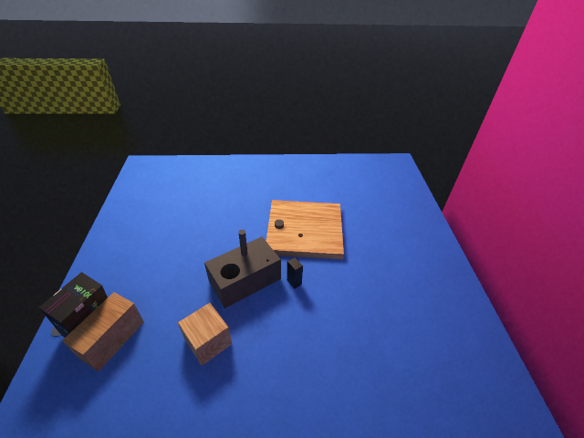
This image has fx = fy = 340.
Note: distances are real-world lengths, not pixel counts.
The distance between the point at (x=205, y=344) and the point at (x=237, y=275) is 0.139 m.
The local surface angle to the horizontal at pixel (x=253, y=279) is 89 deg.
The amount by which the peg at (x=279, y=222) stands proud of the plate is 0.009 m.
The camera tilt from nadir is 46 deg.
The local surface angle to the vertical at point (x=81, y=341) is 90 deg.
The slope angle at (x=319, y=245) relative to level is 0 deg.
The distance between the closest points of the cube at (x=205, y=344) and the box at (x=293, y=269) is 0.139 m.
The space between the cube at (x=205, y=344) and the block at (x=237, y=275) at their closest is 0.025 m.
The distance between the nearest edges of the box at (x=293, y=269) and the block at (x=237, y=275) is 0.011 m.
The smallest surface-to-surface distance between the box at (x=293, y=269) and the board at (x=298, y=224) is 0.046 m.
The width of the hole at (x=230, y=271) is 0.032 m.
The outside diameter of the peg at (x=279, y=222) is 0.019 m.
